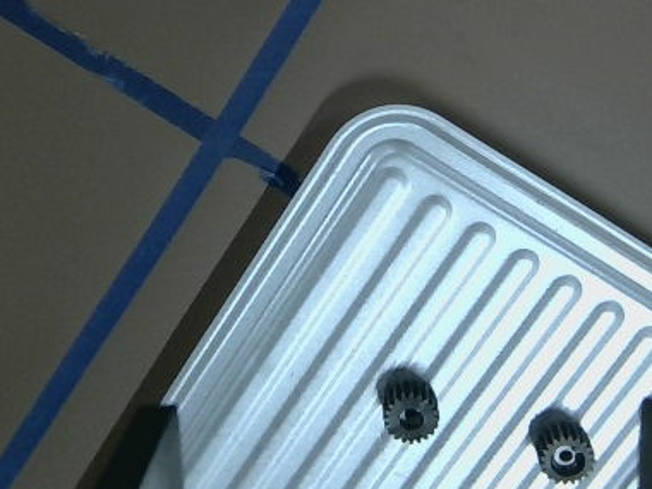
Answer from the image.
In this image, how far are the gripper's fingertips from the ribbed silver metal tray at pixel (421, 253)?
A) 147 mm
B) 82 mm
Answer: A
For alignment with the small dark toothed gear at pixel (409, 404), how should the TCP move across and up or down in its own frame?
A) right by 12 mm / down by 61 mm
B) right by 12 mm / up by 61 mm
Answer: A
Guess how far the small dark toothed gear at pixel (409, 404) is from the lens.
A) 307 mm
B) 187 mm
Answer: A
